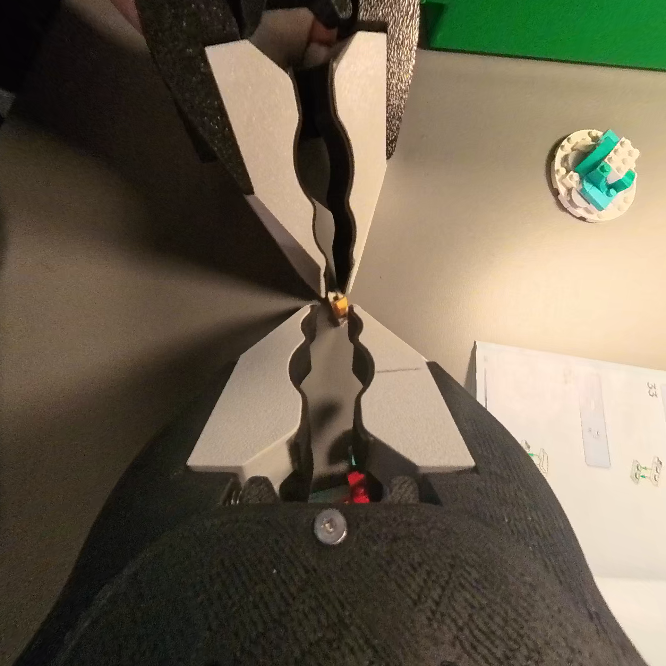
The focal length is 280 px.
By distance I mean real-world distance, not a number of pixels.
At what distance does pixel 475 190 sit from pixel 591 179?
0.075 metres

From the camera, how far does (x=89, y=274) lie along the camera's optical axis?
14.2cm

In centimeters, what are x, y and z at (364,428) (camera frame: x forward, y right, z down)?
(7.3, 0.8, 2.5)

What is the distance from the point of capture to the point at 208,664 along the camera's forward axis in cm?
3.7

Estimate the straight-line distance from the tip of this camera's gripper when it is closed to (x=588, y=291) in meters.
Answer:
0.172

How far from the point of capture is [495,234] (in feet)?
0.585

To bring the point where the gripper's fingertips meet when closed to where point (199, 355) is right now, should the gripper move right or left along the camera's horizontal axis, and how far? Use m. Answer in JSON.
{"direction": "left", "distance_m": 0.070}

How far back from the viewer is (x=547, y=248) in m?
0.183

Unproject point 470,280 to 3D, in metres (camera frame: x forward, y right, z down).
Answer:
(0.173, 0.085, -0.033)

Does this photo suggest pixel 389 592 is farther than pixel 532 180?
No

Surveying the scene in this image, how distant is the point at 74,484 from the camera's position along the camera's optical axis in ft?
0.435

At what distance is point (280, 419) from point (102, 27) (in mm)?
237

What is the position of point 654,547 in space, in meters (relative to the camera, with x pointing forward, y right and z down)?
(0.162, 0.187, 0.125)

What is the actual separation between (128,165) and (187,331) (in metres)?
0.095

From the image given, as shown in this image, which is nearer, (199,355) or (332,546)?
(332,546)

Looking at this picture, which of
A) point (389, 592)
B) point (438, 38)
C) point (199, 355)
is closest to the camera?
point (389, 592)

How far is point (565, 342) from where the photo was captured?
0.178m

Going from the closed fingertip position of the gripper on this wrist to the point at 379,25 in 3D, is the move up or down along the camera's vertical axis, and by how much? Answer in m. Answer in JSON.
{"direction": "up", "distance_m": 0.094}

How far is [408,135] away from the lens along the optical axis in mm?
176

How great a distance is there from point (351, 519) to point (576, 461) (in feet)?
0.597

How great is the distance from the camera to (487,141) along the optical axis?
18.4 cm

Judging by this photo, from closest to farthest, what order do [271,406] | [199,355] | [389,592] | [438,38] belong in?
[389,592] → [271,406] → [199,355] → [438,38]

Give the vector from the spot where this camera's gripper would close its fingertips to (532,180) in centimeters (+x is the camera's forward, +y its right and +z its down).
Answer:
(3.3, 13.3, -8.8)

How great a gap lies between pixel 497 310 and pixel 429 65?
0.166 m

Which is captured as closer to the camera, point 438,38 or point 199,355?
point 199,355

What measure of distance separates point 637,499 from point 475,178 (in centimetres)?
21.6

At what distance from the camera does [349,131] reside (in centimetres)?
10.9
